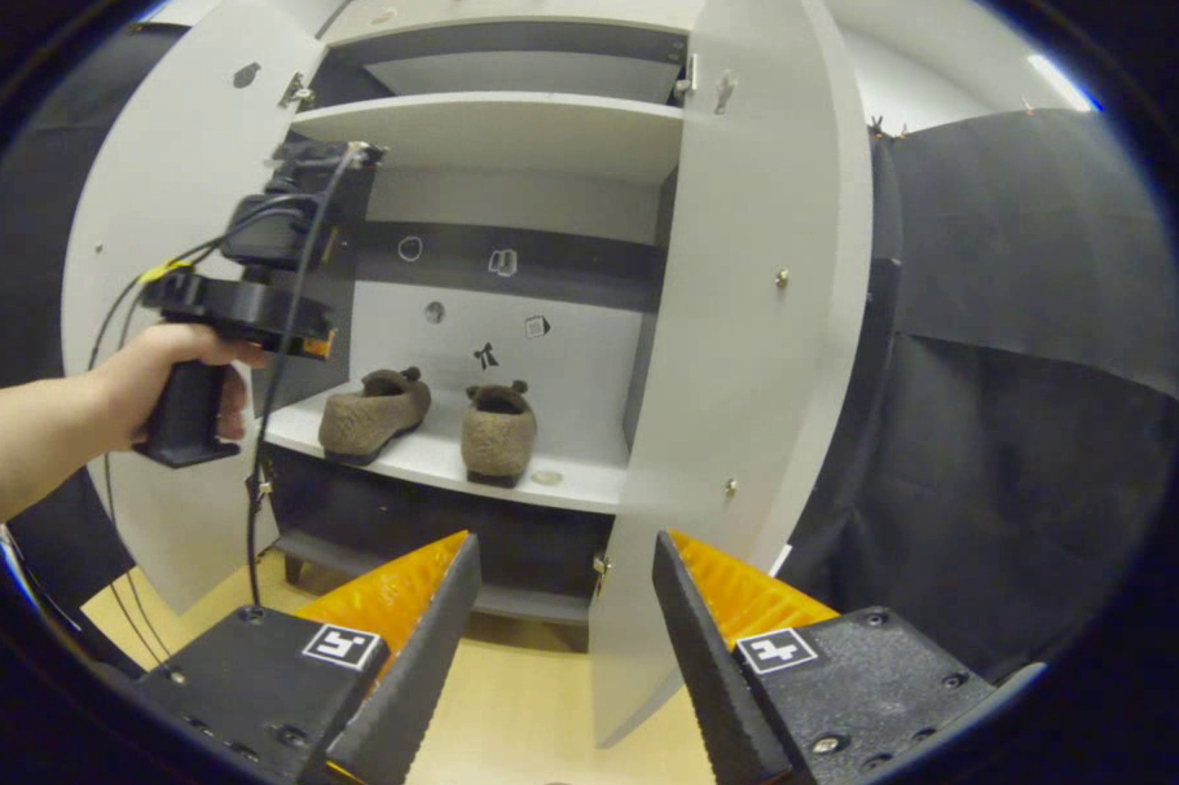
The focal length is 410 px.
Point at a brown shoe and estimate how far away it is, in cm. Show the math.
Position in the image: (497, 431)
Edge pixels: (464, 428), (535, 436)
Size in pixels = sqrt((535 - 464)**2 + (436 - 428)**2) = 71 px
Physical size ~ 7.4 cm
Distance from the camera = focal length * physical size / size in pixels = 410 * 7.4 / 71 = 42.7 cm
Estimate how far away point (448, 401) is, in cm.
66.6
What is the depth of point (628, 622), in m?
0.273
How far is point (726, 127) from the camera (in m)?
0.201
